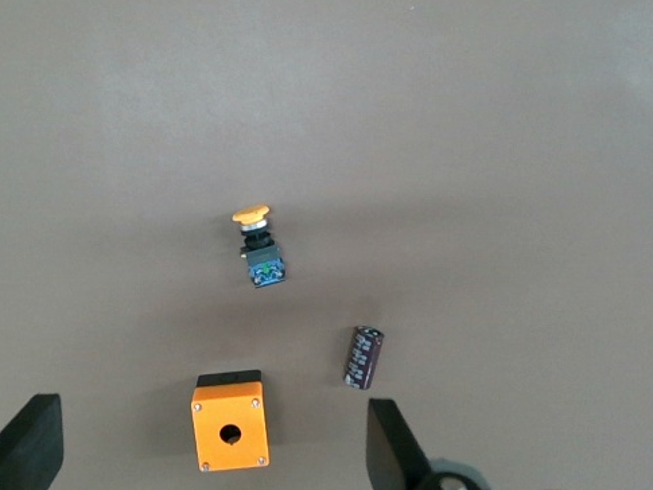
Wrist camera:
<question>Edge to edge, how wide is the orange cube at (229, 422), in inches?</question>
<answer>2.9 in</answer>
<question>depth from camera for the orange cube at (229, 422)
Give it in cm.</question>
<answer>52.3 cm</answer>
